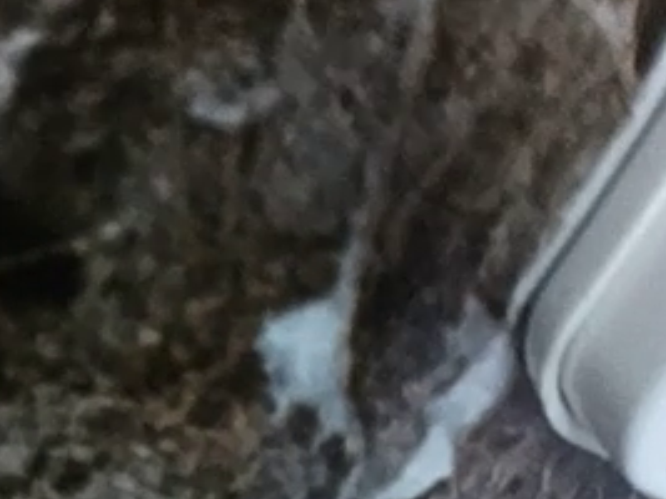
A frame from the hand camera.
viewer distance to the surface at 200,303:
5.5 cm
line length the surface at 387,193 to the surface at 447,218:
0.5 cm
depth at the surface at 387,193:
5.4 cm
the surface at 115,165 camera distance:
4.9 cm
the surface at 280,422 observed depth:
6.1 cm
the surface at 115,165 to the surface at 280,422 straight line:
2.3 cm
the surface at 150,150 distance from viewpoint:
4.9 cm
depth of the surface at 447,218:
5.6 cm
